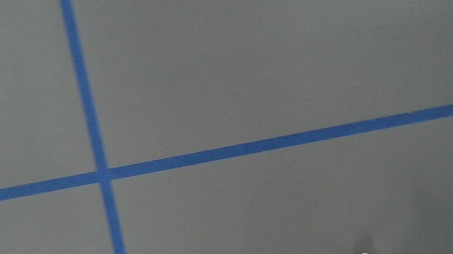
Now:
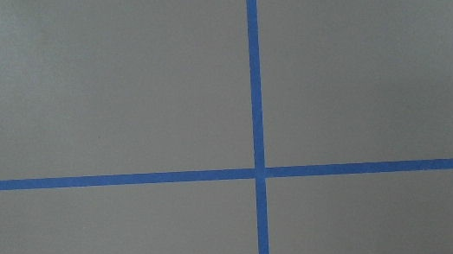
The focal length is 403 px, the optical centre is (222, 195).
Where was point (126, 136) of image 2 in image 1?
[29, 143]
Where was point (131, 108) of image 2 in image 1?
[30, 112]
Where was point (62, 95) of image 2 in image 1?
out of view
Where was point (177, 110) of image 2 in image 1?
[81, 107]
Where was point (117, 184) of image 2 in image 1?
[26, 197]
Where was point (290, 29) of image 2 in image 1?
[193, 5]
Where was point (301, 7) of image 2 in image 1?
out of view
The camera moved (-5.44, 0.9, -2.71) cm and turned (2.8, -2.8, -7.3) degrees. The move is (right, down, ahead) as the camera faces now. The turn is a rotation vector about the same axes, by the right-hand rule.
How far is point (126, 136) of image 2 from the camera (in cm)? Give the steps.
Same point in image 1: (29, 143)
Lens distortion: small
Corrected for the turn = (29, 143) rotated by (-2.8, 2.8, 7.3) degrees = (60, 142)
Parallax in x = 60 − 126 = -66 px
Pixels from centre = 60 − 222 = -162 px
Depth = (focal length × move right − pixels from centre × move ahead) / parallax = (403 × (-5.44) − (-162) × (-2.71)) / (-66) = (-2192.32 − 439.02) / (-66) = -2631.34 / (-66) = 39.9 cm
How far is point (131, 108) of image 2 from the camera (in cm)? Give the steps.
Same point in image 1: (30, 112)
Lens distortion: small
Corrected for the turn = (30, 112) rotated by (-2.8, 2.8, 7.3) degrees = (66, 112)
Parallax in x = 66 − 131 = -65 px
Pixels from centre = 66 − 222 = -156 px
Depth = (focal length × move right − pixels from centre × move ahead) / parallax = (403 × (-5.44) − (-156) × (-2.71)) / (-65) = (-2192.32 − 422.76) / (-65) = -2615.08 / (-65) = 40.2 cm
